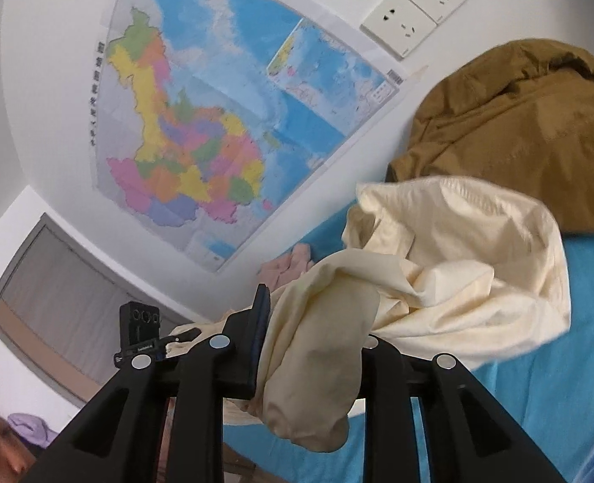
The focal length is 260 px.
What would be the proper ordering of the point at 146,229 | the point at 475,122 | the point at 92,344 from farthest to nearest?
1. the point at 92,344
2. the point at 146,229
3. the point at 475,122

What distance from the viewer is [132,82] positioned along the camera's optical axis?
43.5 cm

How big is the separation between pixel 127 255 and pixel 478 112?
56.51 inches

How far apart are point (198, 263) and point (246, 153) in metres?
0.547

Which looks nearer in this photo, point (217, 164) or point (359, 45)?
point (359, 45)

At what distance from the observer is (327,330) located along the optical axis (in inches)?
3.16

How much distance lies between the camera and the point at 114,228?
3.209ft

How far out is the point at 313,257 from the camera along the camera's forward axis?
63.9 centimetres

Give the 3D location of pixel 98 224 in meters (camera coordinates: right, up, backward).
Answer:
(-0.982, 0.070, -1.025)

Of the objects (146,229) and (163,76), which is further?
(146,229)

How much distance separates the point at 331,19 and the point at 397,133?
0.695 feet

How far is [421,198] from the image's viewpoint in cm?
26.9

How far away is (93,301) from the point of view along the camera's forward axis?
1217 millimetres

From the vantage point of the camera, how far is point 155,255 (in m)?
0.999

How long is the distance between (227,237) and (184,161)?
25.5 cm

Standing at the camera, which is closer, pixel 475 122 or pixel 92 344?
pixel 475 122

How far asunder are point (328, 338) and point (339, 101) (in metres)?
0.398

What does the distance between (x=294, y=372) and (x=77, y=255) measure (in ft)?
6.019

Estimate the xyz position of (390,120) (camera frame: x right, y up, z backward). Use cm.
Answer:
(15.1, 19.1, -36.8)

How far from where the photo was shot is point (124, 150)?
60.2 centimetres

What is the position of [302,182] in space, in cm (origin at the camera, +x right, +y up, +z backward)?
(1.2, 11.9, -51.8)

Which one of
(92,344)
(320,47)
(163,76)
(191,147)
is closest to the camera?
(320,47)

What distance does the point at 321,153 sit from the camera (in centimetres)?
45.8
